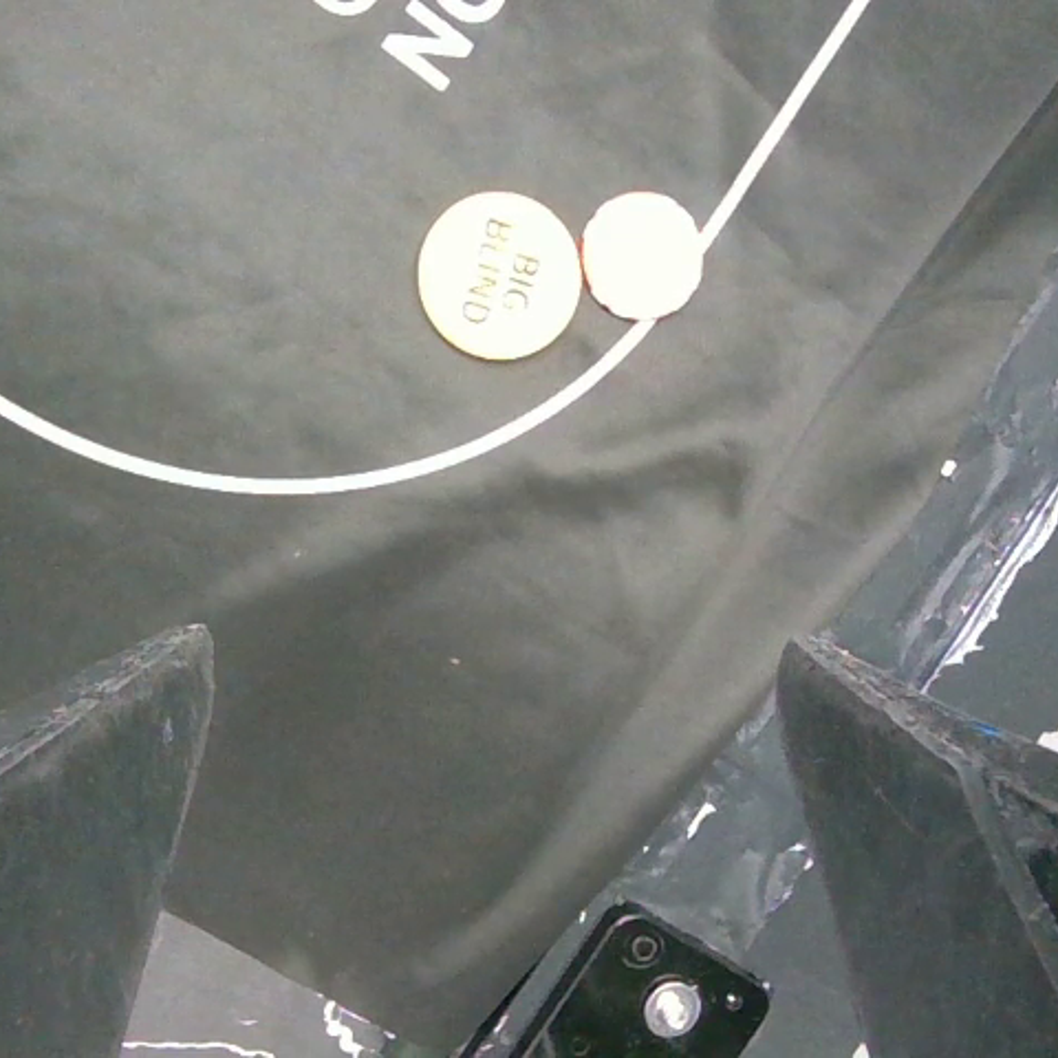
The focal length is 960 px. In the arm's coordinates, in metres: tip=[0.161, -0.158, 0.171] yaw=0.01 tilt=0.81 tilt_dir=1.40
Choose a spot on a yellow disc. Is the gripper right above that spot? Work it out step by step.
Yellow disc: at (499, 258)
Spot straight below the gripper: (405, 553)
Error right in the image ≈ 0.029 m
Error up in the image ≈ 0.092 m
Image right, in the arm's axes = (cos(yaw), sin(yaw)) = (cos(0.01), sin(0.01)) = (1.000, 0.010)
Image up, in the arm's axes = (-sin(yaw), cos(yaw)) = (-0.010, 1.000)
Move = error right * image right + error up * image up = 0.029 * (1.000, 0.010) + 0.092 * (-0.010, 1.000) = (0.028, 0.092) m
Goal = tip + move = (0.161, -0.158) + (0.028, 0.092) = (0.189, -0.066) m
Length of the move = sqrt(0.028^2 + 0.092^2) = 0.096 m
Lined up (within 0.02 m)? 0.096 >= 0.02, so no
